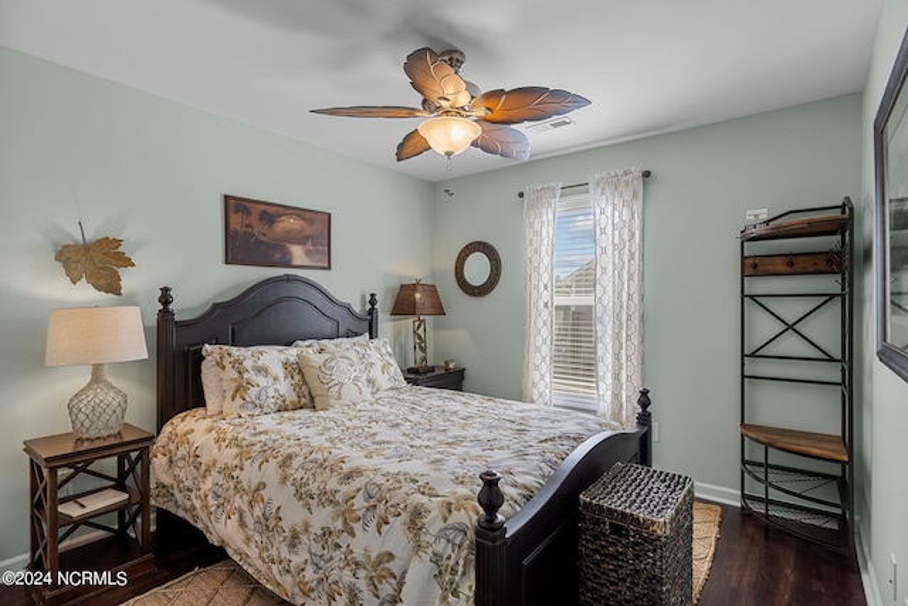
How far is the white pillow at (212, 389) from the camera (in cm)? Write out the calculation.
Edge pixels: (208, 357), (216, 414)
Real span: about 34.6 cm
Span in pixels = sqrt((216 - 208)^2 + (414 - 357)^2) = 58 px
Focal length: about 480 px
Distance from the camera = focal length * real span / span in pixels = 480 * 34.6 / 58 = 286.3 cm
